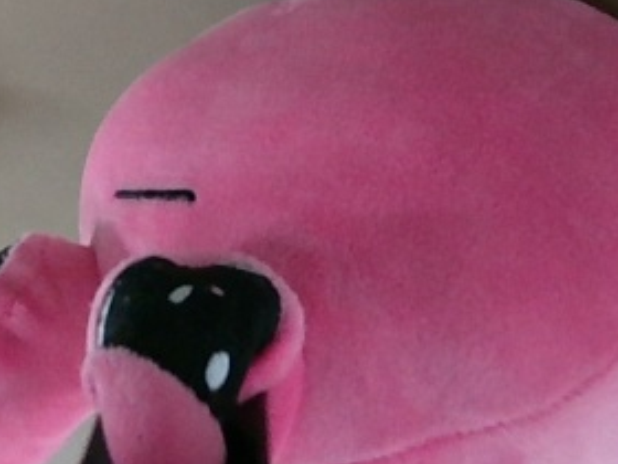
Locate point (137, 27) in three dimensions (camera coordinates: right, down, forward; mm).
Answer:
(-71, -85, 346)

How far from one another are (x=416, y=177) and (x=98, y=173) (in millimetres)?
84

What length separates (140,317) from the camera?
0.452ft

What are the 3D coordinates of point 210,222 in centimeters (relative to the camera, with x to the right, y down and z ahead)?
(-2.2, -0.2, 19.3)

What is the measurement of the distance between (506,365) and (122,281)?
0.080 m

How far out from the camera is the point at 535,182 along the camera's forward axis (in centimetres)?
18.8

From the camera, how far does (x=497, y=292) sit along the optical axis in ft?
0.591

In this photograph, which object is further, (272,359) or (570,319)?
(570,319)

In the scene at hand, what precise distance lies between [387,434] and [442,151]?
6.0cm

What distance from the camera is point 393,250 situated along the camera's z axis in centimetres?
18.2

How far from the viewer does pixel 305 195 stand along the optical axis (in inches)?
7.42

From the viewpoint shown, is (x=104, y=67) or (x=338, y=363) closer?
(x=338, y=363)

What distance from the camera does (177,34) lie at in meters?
0.337

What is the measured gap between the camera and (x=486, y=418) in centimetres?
17.7

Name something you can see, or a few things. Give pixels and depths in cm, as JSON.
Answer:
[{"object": "pink toy", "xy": [457, 230], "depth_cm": 18.3}]

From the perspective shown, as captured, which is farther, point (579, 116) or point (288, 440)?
point (579, 116)

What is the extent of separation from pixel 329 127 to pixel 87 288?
0.070 m

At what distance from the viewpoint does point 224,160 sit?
198 millimetres
